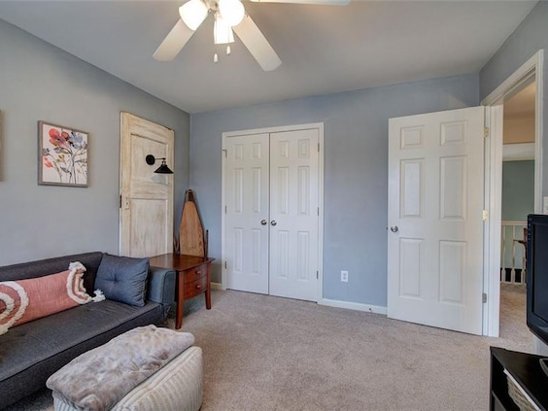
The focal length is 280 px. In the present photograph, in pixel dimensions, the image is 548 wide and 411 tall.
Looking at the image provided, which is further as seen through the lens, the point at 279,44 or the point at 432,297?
the point at 432,297

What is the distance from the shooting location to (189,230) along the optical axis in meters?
3.56

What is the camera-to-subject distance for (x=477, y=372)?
1.94 meters

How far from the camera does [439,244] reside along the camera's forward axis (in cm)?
264

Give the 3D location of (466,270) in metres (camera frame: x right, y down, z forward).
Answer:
(1.72, 0.58, 2.56)

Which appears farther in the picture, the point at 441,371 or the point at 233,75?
the point at 233,75

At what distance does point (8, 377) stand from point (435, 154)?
3337 millimetres

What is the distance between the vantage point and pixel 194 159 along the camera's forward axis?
12.6 feet

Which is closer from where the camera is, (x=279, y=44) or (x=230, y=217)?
(x=279, y=44)

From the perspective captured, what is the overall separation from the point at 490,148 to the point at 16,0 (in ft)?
12.1

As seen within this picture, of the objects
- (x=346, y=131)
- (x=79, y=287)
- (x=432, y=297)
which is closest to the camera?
(x=79, y=287)

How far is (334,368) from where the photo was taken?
1.95 meters

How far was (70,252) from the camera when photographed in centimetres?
227

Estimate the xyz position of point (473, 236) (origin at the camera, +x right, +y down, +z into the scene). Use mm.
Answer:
(1755, 275, 2532)

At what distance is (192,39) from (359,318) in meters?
2.92

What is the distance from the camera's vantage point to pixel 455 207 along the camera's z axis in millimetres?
2593

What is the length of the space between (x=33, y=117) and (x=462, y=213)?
3634 millimetres

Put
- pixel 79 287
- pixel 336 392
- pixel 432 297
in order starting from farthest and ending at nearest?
pixel 432 297
pixel 79 287
pixel 336 392

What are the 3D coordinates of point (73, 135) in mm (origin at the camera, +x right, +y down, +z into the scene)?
(-1715, -597, 2284)

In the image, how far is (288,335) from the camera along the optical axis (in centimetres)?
242

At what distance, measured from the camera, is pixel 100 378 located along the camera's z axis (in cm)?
118

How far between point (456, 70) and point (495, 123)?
610 millimetres

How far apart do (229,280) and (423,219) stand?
2.40 metres
